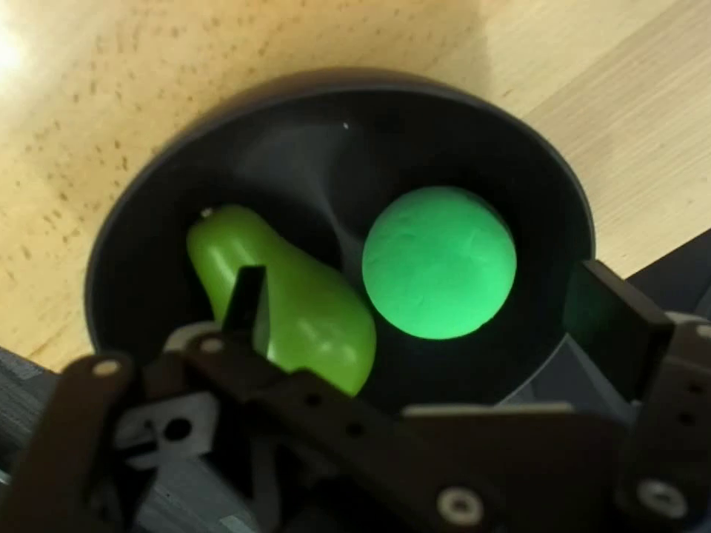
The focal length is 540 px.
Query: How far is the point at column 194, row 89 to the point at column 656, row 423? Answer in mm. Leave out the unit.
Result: 183
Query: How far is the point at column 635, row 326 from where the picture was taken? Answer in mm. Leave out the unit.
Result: 128
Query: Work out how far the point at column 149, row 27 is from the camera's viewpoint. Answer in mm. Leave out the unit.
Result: 188
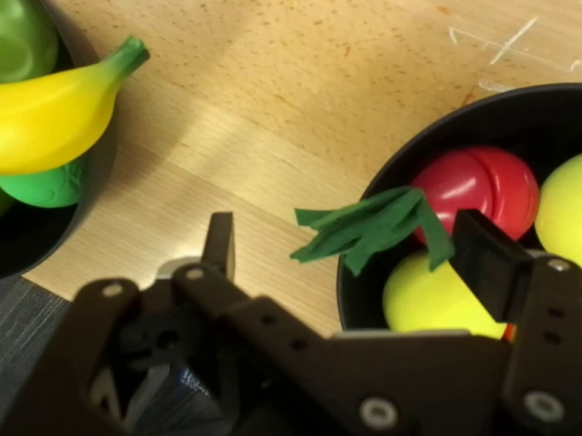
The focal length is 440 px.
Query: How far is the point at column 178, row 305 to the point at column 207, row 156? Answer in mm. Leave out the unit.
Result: 165
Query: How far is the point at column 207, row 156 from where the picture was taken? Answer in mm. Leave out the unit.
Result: 259
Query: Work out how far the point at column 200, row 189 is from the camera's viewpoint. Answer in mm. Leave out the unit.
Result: 264
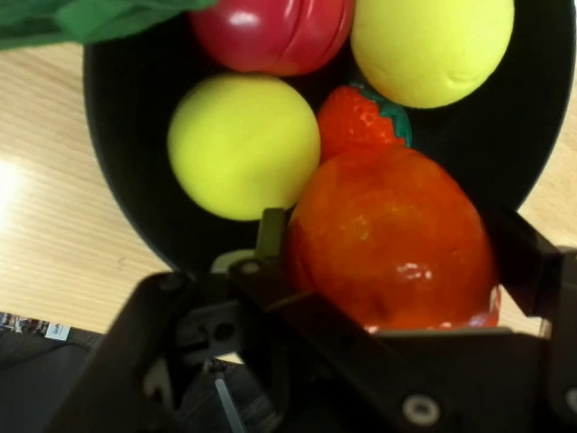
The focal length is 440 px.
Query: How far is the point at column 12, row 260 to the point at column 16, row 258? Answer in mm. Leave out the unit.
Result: 2
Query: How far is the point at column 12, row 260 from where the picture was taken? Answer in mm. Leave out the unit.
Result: 206
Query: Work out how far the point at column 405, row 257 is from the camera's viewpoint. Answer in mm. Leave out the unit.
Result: 123
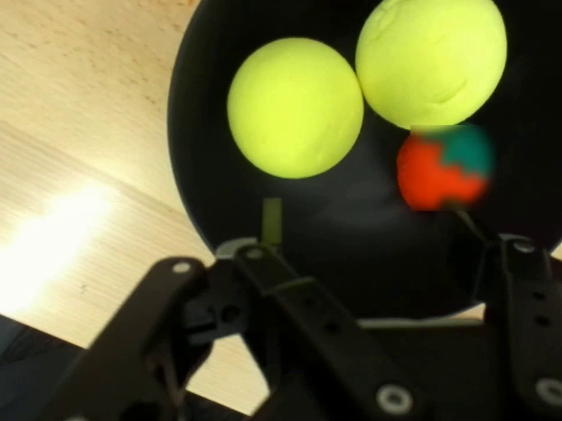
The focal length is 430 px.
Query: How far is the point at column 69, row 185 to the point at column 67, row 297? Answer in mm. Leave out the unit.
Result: 71
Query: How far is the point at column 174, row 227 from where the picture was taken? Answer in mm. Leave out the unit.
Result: 243
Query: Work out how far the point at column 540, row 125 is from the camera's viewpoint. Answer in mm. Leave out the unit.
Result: 174
